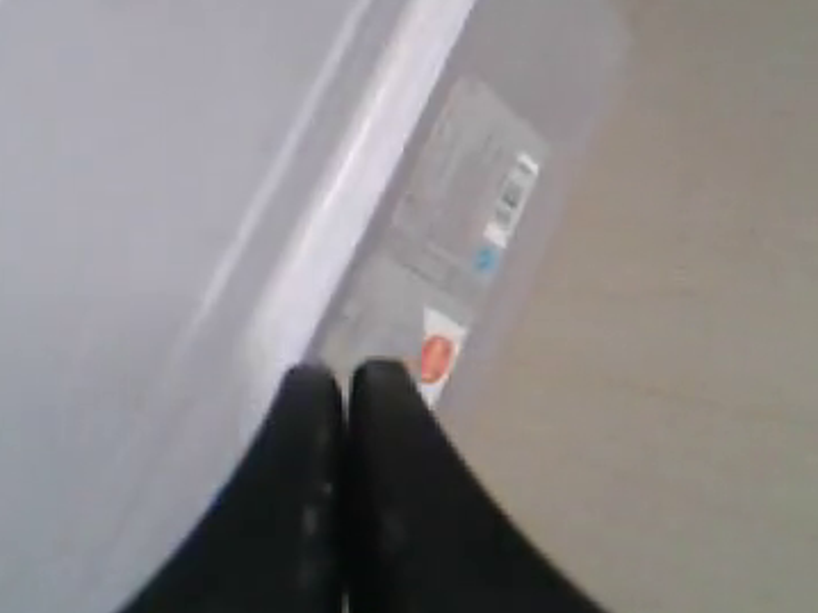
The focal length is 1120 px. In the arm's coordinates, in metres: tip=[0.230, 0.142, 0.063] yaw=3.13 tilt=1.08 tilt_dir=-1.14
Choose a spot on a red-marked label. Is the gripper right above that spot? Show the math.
Red-marked label: pixel (436, 354)
Going straight down, the gripper lands at: (657, 580)
Error right in the picture ≈ -0.024 m
Error up in the picture ≈ 0.036 m
Picture right, in the arm's axes = (cos(yaw), sin(yaw)) = (cos(3.13), sin(3.13)) = (-1.000, 0.012)
Picture up, in the arm's axes = (-sin(yaw), cos(yaw)) = (-0.012, -1.000)
Move = error right × picture right + error up × picture up = -0.024 × (-1.000, 0.012) + 0.036 × (-0.012, -1.000) = (0.024, -0.036) m
Goal = tip + move = (0.230, 0.142) + (0.024, -0.036) = (0.254, 0.106) m
Distance to move = √(0.024² + (-0.036)²) = 0.043 m
Lined up (within 0.02 m)? 0.043 ≥ 0.02, so no
